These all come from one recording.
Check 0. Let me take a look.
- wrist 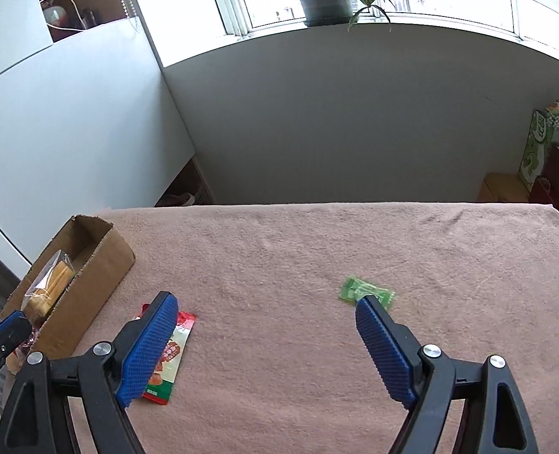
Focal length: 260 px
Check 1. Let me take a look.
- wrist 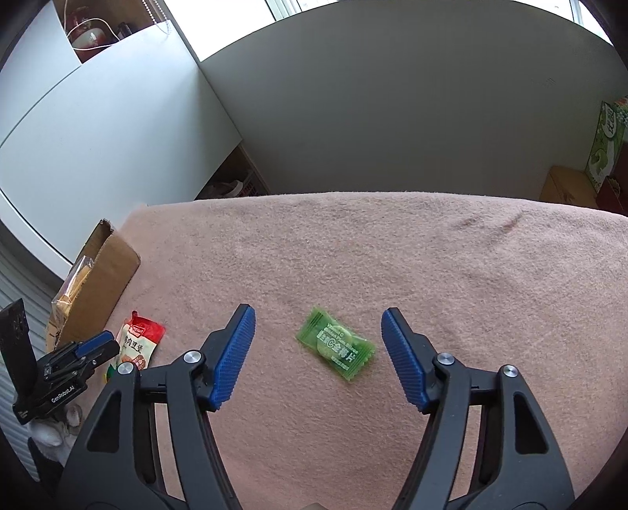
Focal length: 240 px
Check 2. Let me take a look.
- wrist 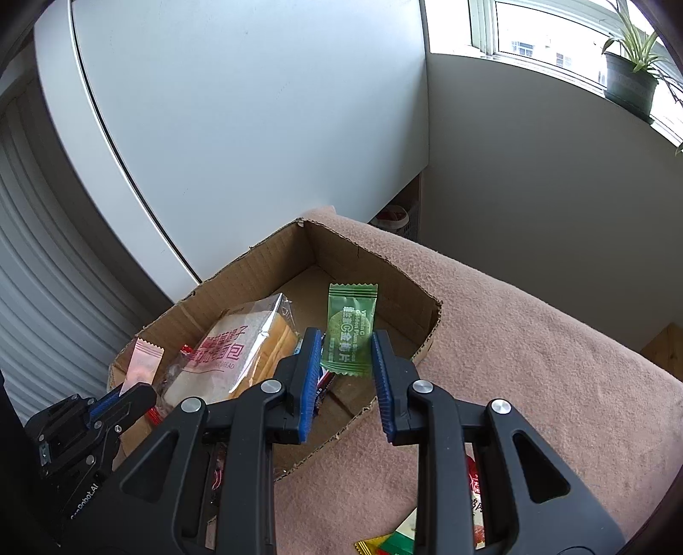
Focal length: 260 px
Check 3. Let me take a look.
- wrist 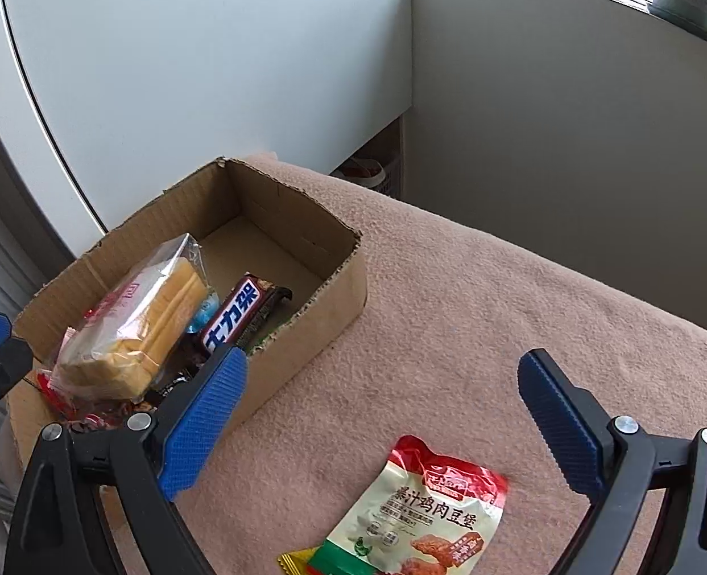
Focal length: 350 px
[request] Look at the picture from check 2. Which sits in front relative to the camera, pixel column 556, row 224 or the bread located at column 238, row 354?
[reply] the bread located at column 238, row 354
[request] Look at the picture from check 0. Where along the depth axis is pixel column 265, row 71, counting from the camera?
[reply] 59.8 cm
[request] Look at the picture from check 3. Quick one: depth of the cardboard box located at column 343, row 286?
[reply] 19.0 cm
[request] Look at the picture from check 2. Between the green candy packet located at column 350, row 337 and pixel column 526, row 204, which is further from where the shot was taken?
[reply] pixel column 526, row 204
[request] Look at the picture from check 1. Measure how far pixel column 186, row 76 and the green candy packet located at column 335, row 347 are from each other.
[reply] 76.2 cm
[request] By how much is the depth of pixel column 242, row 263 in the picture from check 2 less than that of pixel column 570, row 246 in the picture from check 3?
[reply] 44.0 cm
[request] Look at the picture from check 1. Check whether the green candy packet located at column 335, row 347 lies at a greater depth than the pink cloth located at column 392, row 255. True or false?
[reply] false
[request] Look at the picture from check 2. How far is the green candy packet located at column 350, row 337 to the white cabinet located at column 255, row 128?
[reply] 25.9 cm
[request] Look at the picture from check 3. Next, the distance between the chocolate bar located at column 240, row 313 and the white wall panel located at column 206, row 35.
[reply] 28.1 cm
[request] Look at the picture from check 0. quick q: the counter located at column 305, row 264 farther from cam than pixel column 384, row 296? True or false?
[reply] true
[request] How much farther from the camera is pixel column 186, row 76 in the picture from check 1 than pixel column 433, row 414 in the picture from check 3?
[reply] 29.9 cm
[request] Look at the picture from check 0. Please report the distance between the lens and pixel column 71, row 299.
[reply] 22.4 cm
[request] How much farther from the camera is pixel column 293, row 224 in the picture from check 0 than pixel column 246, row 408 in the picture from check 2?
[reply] 24.1 cm
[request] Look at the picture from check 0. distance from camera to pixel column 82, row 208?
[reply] 44.2 cm
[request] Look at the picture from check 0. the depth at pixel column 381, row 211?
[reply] 28.7 cm
